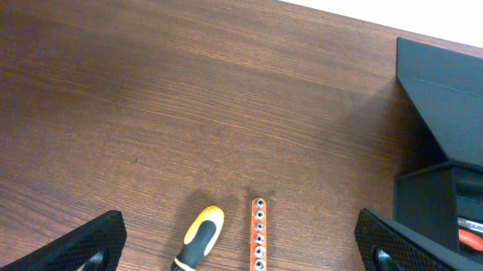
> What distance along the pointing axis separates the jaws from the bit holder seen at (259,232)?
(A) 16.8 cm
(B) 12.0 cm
B
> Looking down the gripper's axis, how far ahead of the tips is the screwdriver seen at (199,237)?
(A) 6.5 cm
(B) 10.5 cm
B
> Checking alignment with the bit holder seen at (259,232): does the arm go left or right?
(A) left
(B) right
B
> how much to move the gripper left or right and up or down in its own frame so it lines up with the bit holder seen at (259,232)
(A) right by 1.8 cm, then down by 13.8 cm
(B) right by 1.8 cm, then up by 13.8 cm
A
